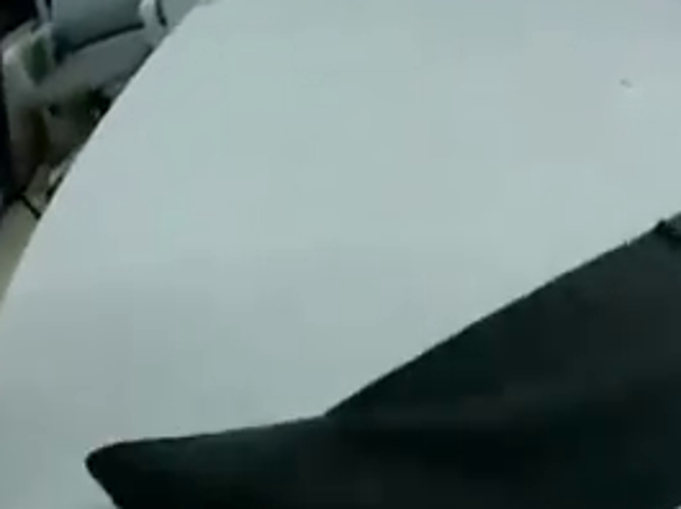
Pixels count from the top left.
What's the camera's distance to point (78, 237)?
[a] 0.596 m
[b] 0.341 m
[b] 0.341 m

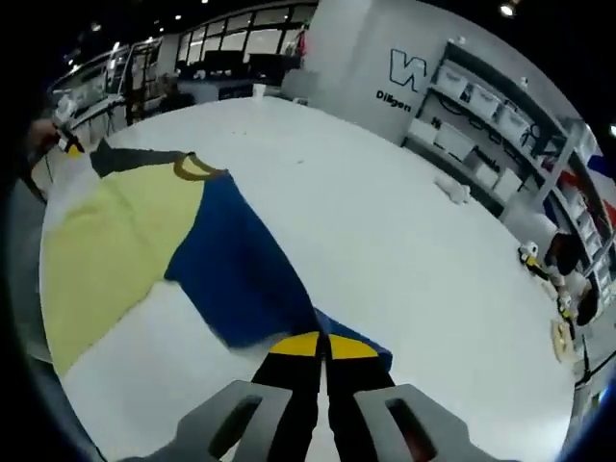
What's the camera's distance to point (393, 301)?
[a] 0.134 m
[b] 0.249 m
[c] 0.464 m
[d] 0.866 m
[b] 0.249 m

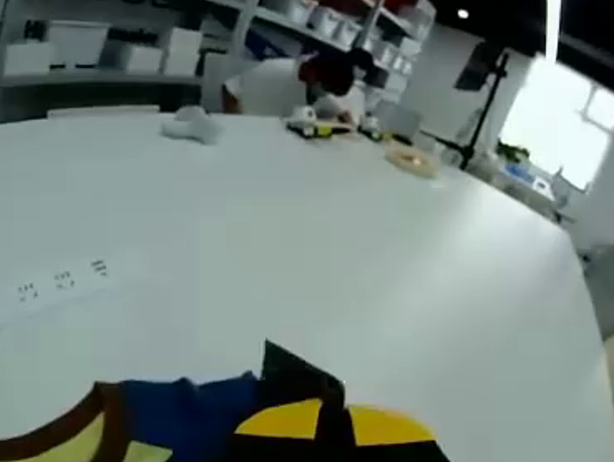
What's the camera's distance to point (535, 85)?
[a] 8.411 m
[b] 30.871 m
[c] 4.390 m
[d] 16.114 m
[c] 4.390 m

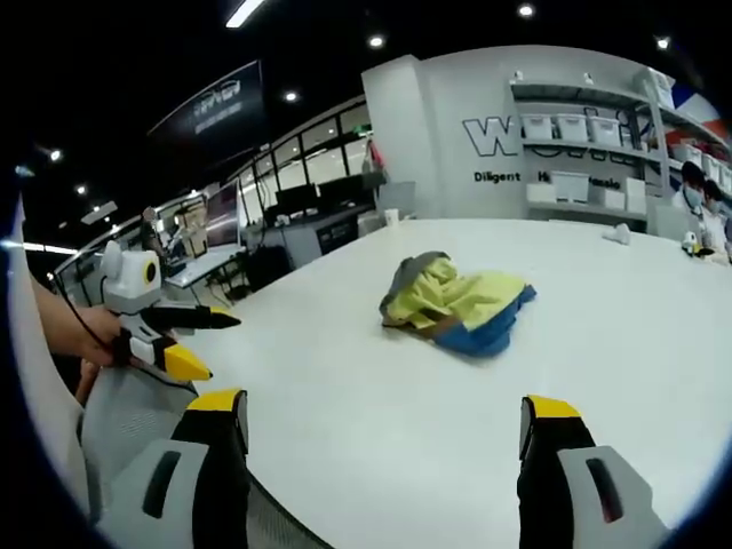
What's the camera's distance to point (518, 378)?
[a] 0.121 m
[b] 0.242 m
[b] 0.242 m

